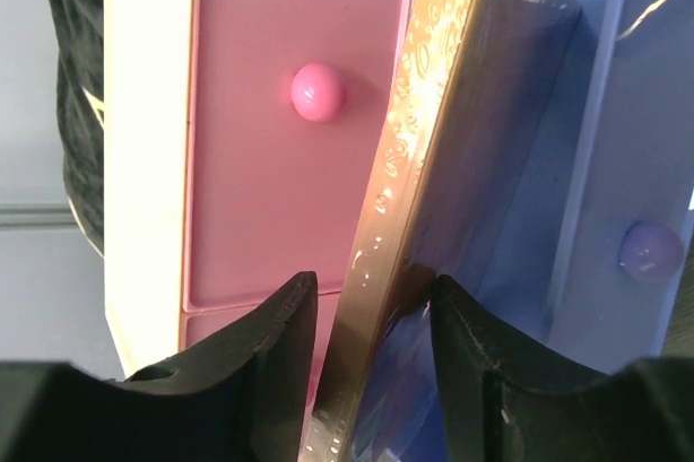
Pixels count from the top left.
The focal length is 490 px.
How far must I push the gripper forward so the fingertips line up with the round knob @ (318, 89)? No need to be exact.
5 cm.
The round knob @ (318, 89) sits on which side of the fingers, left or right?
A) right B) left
B)
